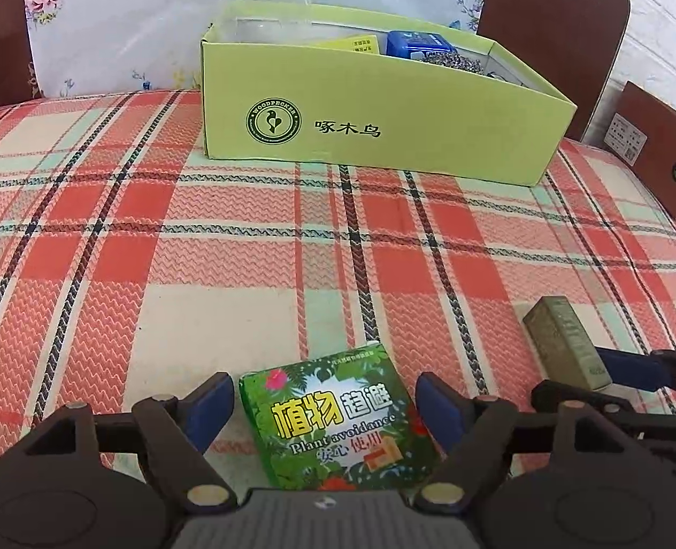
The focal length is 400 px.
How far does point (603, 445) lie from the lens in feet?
0.238

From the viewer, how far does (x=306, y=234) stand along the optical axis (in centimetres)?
22.5

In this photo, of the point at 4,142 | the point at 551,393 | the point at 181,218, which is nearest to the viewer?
the point at 551,393

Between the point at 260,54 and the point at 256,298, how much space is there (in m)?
0.144

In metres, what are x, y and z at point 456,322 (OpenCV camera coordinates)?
(0.063, 0.025, 0.202)

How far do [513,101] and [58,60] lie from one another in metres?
0.442

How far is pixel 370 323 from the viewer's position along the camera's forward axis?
0.629 ft

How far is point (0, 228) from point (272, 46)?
209mm

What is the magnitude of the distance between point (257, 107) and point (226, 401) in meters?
0.188

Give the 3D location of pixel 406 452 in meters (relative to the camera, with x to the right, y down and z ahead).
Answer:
(0.024, 0.062, 0.128)

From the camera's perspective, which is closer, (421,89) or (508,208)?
(421,89)

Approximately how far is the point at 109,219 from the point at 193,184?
60 millimetres

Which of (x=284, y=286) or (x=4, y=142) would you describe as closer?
(x=284, y=286)

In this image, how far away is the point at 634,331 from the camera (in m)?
0.226

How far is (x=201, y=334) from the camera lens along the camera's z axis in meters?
0.172

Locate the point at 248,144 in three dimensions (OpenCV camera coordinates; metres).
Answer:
(-0.060, -0.089, 0.256)

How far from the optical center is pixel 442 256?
0.235 meters

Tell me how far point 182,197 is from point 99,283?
79 mm

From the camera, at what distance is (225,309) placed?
184 millimetres

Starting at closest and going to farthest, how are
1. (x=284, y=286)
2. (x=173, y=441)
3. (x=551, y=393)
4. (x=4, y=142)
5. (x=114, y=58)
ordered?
1. (x=173, y=441)
2. (x=551, y=393)
3. (x=284, y=286)
4. (x=4, y=142)
5. (x=114, y=58)

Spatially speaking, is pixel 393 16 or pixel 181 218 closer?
pixel 181 218

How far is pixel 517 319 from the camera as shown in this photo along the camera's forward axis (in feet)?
0.697

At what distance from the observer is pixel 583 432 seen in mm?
79
